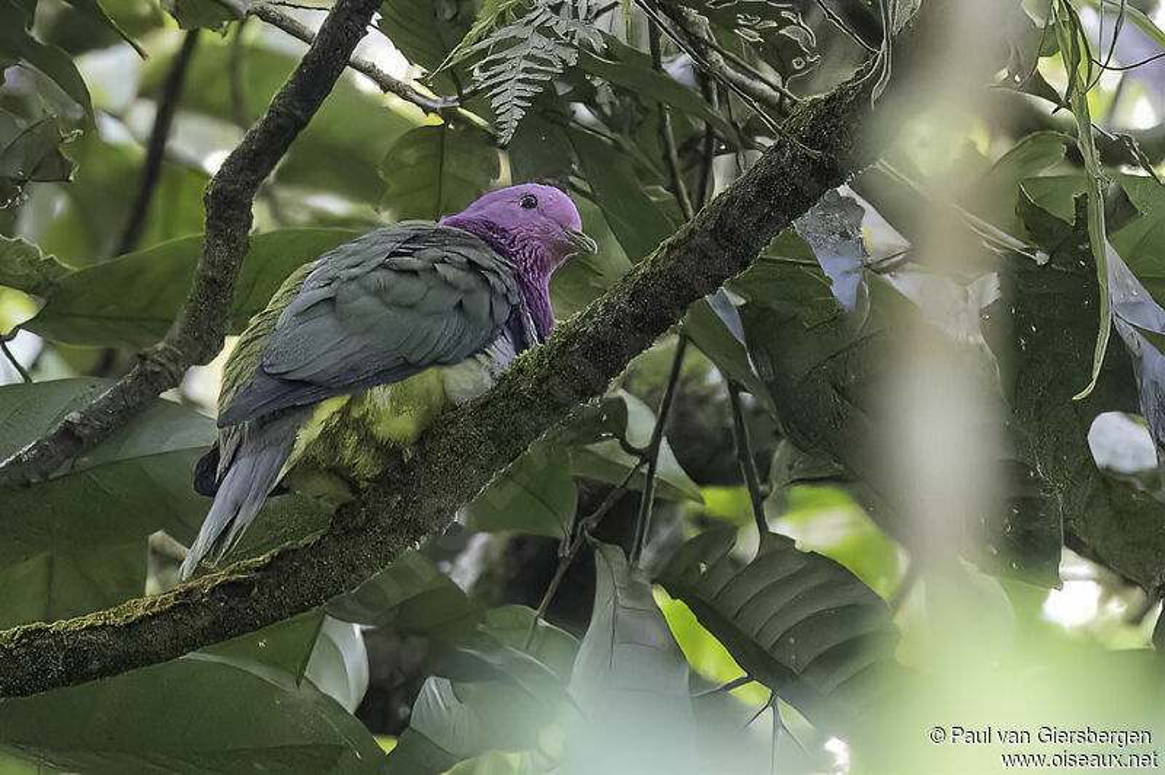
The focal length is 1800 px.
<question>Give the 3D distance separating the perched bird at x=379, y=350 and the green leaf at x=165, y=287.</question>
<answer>21 cm</answer>
